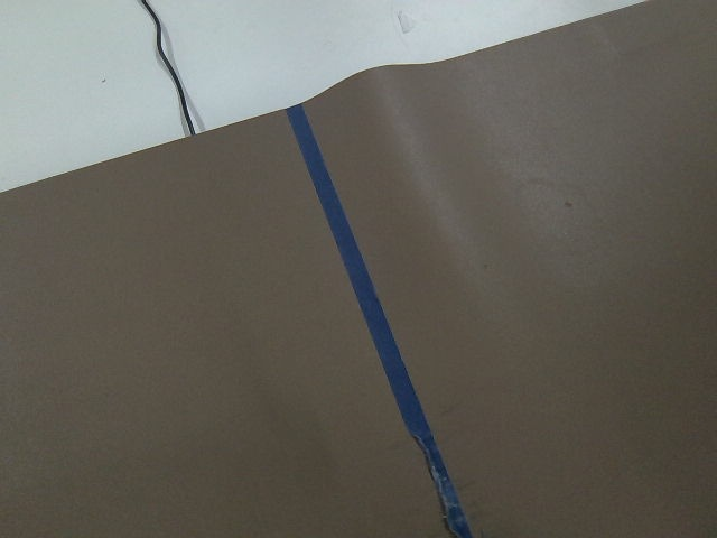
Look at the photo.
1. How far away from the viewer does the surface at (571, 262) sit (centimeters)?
27.4
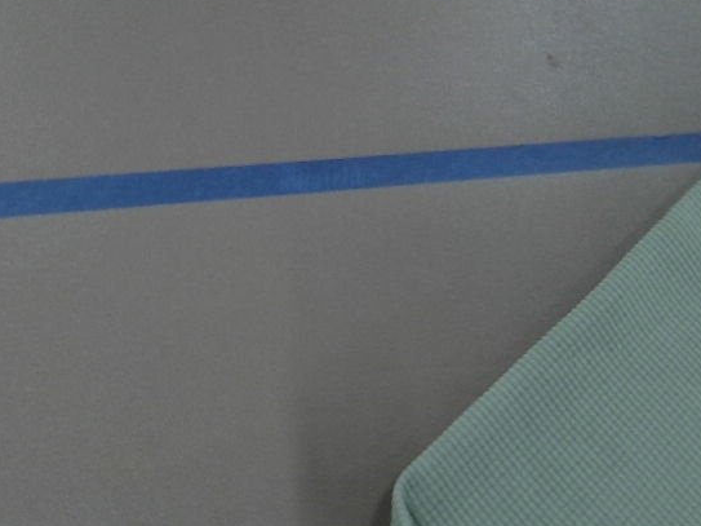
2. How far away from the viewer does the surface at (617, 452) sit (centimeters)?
17.4
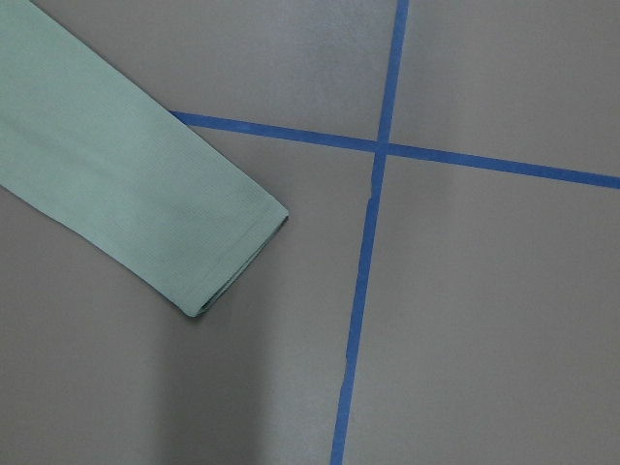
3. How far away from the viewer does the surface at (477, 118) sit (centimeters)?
38.7
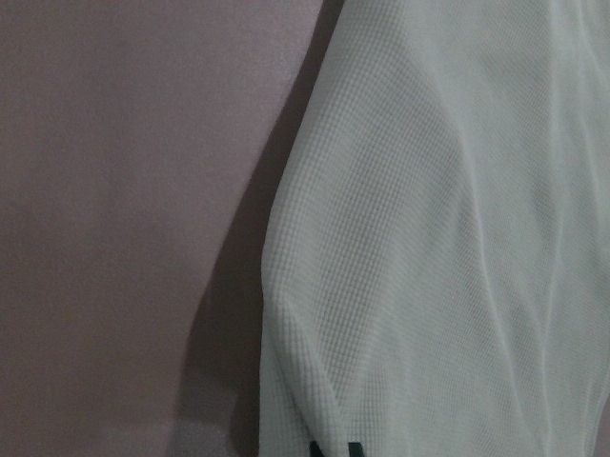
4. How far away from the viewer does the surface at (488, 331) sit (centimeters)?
24.0
